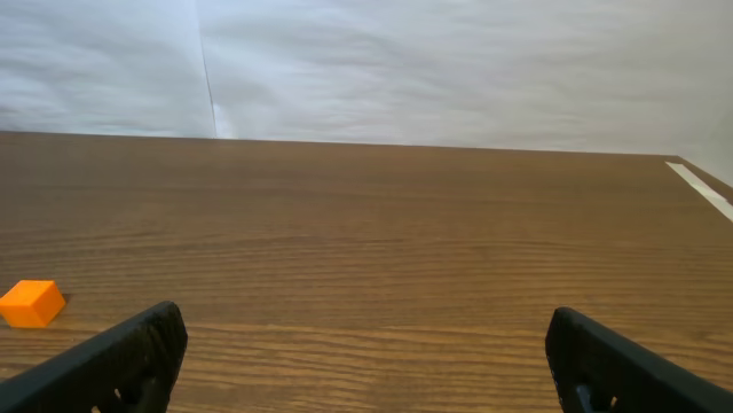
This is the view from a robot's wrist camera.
Range to the spot at 692,231? Answer in inches.
Answer:
That's 18.0 inches.
Please estimate how far the spot at 662,309 lies from the spot at 328,320. Answer in inches.
Answer:
Roughly 12.1 inches.
Distance from the spot at 397,93 to the spot at 121,79? Answer in inches.
Answer:
Somewhere around 17.0 inches.
